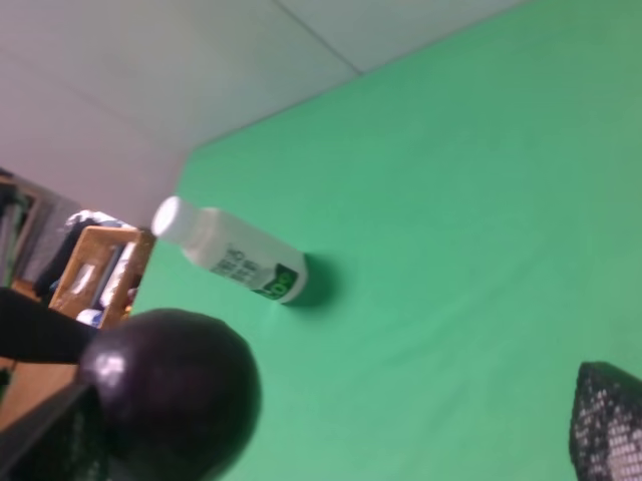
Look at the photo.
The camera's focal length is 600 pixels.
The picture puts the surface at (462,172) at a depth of 49.4 centimeters.
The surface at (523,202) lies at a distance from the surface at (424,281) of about 9.3 centimeters.
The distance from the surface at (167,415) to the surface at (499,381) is 30.9 centimeters.
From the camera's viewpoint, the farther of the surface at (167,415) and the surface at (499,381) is the surface at (499,381).
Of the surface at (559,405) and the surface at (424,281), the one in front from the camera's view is the surface at (559,405).
